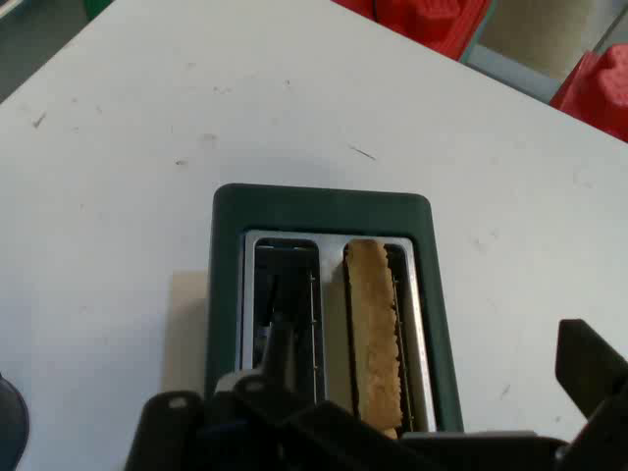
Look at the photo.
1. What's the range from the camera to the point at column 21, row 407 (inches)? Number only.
15.7
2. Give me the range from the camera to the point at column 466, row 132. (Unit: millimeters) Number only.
590
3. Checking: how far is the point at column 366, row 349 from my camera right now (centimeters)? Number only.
24.5
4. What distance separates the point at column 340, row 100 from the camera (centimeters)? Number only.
58.7
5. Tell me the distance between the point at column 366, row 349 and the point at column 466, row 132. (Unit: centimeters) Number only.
39.7
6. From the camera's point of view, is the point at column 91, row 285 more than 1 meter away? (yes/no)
no
